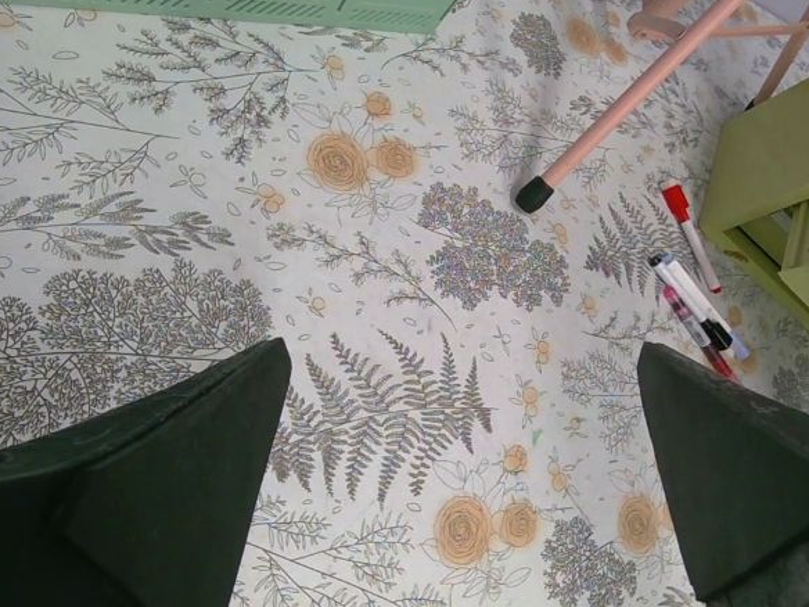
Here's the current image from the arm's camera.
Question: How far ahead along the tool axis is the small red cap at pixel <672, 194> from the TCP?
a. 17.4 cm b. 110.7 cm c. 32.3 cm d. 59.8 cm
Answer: c. 32.3 cm

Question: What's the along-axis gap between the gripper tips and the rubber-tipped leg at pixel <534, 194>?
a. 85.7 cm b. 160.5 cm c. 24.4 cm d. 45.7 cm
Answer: c. 24.4 cm

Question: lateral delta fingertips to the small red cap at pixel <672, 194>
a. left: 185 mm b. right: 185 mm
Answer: b. right: 185 mm

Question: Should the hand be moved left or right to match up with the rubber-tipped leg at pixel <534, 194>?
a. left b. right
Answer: b. right

